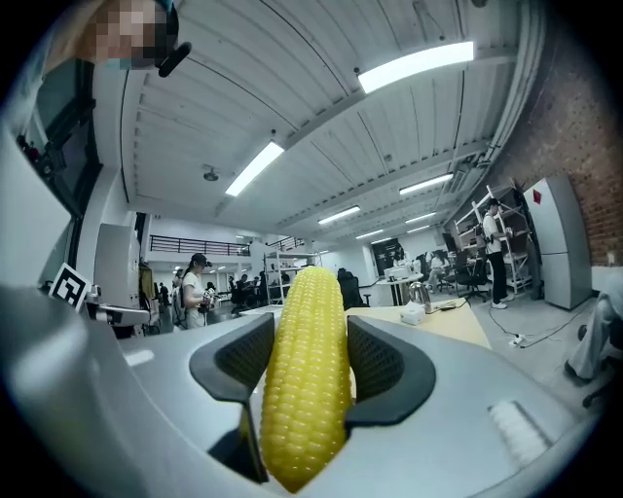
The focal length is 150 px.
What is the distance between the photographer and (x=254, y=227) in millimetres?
3869

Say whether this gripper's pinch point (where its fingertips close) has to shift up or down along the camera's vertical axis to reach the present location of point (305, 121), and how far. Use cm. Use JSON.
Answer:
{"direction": "up", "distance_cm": 149.3}

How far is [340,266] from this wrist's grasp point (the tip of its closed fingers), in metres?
5.672

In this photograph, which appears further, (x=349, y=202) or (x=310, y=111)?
(x=349, y=202)

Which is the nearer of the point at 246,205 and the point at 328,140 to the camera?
the point at 328,140

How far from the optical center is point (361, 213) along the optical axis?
4.583 m

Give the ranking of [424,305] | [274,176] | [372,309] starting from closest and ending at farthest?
[424,305] < [372,309] < [274,176]

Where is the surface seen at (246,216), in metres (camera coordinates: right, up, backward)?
(-1.702, 0.684, -3.575)

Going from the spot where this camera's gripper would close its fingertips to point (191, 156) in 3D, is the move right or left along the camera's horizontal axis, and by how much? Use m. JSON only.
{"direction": "left", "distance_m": 1.649}

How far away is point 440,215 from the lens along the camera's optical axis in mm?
4096

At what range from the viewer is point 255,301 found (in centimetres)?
415.9

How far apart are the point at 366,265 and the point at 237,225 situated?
171.02 inches

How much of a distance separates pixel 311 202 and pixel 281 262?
1.786 meters

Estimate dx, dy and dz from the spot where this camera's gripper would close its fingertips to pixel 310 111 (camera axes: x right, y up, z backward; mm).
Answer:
(-22, 1533, -1216)

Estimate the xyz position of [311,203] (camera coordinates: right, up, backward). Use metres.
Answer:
(-0.015, 0.955, -3.506)

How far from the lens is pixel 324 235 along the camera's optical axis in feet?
17.150

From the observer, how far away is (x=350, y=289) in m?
2.746

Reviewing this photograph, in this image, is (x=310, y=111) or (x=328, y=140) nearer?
(x=310, y=111)

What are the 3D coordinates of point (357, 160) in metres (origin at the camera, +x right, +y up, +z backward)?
(0.768, 1.395, -2.252)

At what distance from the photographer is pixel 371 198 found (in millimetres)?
3669

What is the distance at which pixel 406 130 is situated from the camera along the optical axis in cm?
162.4

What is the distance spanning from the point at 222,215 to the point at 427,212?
6311 mm

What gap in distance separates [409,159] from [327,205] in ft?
6.622

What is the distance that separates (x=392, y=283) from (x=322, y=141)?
2.604 metres

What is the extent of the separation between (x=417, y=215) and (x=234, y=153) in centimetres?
552.8

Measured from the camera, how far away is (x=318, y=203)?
3561mm

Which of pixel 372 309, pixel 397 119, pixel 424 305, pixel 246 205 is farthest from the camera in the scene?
pixel 246 205
